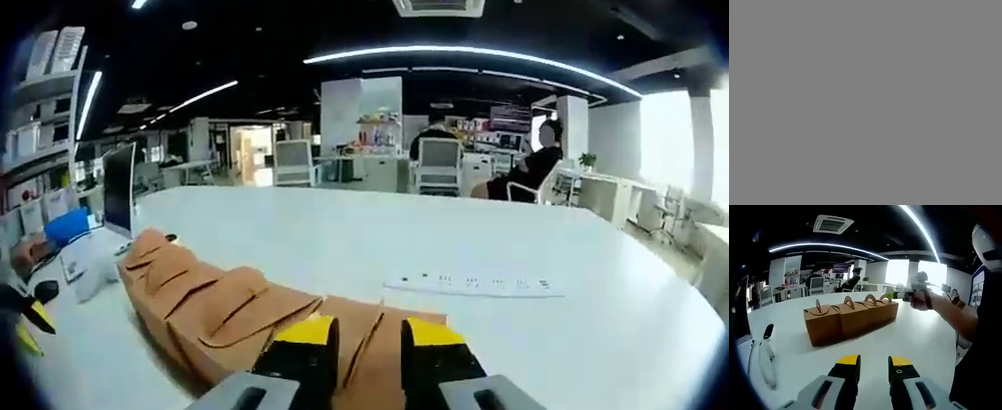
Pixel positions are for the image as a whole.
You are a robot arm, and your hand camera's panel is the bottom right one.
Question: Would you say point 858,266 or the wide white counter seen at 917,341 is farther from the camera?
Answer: point 858,266

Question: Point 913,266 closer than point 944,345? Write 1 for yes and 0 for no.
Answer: 0

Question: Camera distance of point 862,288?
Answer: 4.36 m

